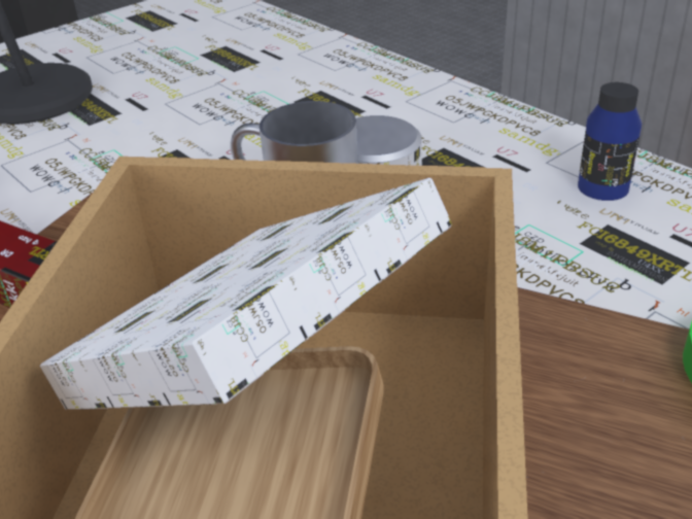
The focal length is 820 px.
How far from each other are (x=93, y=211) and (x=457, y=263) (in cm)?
23.7

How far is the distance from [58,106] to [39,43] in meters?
0.232

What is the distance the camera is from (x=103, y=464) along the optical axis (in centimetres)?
37.9

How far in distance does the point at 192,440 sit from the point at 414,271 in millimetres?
222

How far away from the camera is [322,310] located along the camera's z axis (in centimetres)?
35.2

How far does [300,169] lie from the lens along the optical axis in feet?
1.734

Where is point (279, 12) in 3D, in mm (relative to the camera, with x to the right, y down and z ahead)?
(-89, -332, 1107)

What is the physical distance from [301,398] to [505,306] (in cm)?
11.1

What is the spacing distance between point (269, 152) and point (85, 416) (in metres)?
0.260

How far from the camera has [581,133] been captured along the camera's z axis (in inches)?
31.60

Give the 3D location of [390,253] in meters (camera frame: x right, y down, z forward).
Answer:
(0.021, -0.003, 0.384)

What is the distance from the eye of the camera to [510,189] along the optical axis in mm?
498

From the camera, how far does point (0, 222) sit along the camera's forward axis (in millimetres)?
642

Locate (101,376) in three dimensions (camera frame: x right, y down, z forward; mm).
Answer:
(-111, 53, 373)

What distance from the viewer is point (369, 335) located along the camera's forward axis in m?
0.573

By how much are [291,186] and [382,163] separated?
0.638ft

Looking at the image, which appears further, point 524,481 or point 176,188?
point 176,188

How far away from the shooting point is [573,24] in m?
1.702

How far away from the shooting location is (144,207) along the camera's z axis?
0.563 meters
